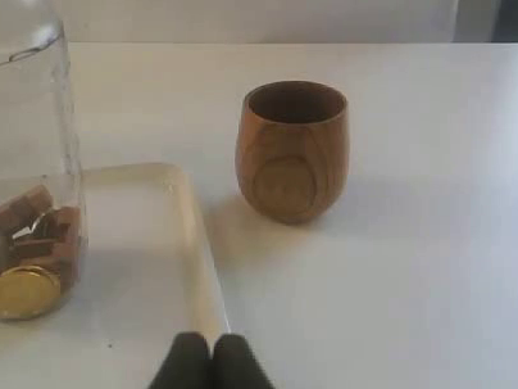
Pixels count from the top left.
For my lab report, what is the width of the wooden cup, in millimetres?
78
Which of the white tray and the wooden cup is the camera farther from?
wooden cup
